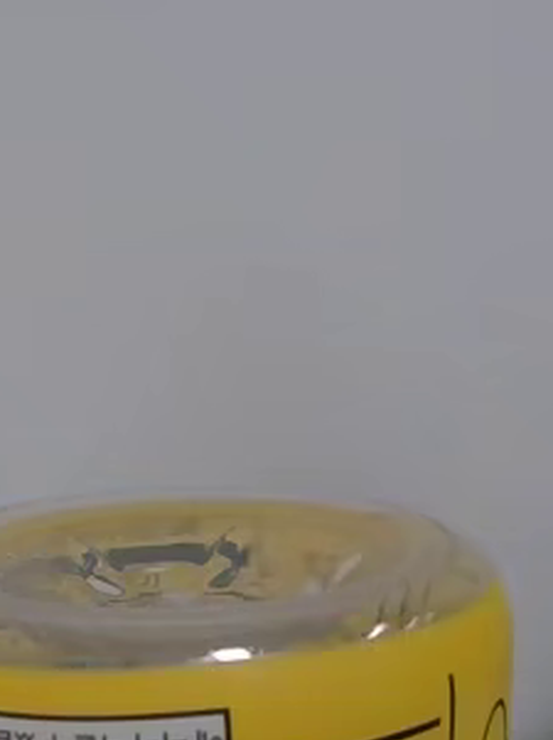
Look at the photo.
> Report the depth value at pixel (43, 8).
Roughly 28.3 cm
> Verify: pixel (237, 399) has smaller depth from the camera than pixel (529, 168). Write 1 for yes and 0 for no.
1
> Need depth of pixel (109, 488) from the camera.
Roughly 30.9 cm
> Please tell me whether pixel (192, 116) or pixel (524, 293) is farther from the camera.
Pixel (524, 293)
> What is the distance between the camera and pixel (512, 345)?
Roughly 39.5 cm
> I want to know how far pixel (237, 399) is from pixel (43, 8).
Roughly 13.5 cm
